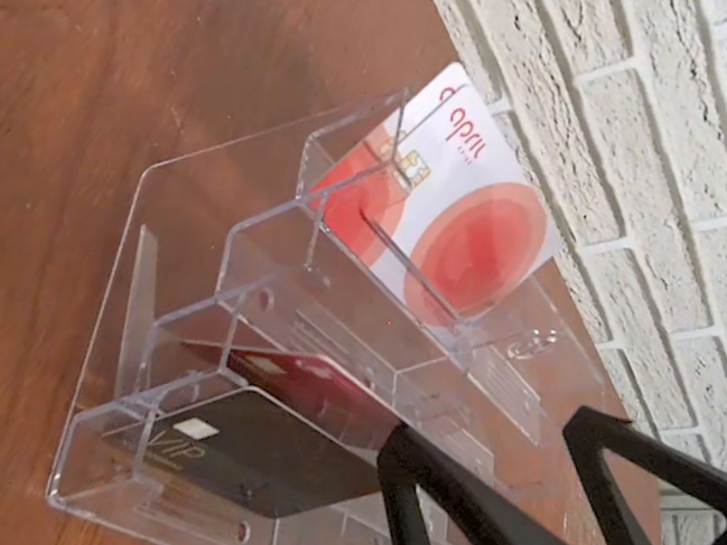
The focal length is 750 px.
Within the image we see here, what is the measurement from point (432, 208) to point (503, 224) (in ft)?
0.10

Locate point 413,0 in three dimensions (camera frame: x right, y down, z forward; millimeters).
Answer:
(32, -165, 480)

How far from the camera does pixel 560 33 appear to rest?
52.5cm

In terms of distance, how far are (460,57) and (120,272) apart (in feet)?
1.23

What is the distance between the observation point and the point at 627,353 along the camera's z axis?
787 millimetres

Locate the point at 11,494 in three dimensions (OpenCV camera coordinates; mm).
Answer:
(-91, 53, 197)

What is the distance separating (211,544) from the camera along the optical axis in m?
0.26

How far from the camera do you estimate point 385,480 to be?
22.2 centimetres

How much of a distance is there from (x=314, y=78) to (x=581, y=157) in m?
0.32

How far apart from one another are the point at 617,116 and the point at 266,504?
424 millimetres

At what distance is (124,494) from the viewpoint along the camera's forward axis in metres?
0.23

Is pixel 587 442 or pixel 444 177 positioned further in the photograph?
pixel 587 442

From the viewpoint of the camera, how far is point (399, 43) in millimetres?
449

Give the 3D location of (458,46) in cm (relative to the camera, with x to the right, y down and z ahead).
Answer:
(6.9, -15.5, 54.5)

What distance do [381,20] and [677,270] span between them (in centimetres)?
39.4

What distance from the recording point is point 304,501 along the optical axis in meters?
0.26

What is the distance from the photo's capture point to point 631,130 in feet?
1.90

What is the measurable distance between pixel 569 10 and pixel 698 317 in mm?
347

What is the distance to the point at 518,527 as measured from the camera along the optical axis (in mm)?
183
